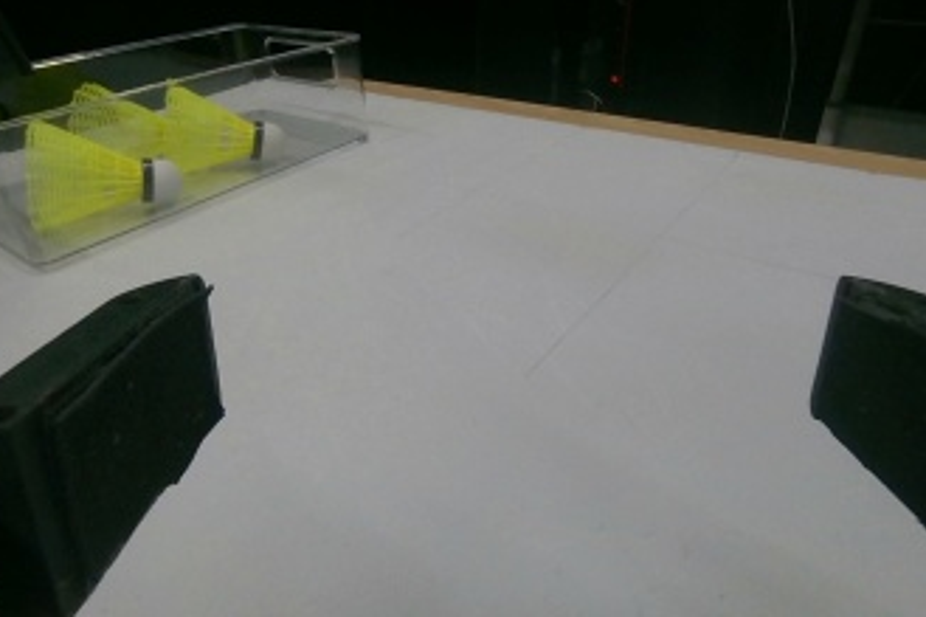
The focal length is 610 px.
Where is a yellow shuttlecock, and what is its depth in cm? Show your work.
Location: (85, 178)
Endpoints: (26, 177), (178, 177)
Size in pixels = 178 − 26 = 152 px
Real size ≈ 7.7 cm
Distance from the camera = focal length × real size / size in pixels = 610 × 7.7 / 152 = 30.9 cm
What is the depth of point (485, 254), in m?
0.310
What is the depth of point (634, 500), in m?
0.181
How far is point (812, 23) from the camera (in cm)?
124.1
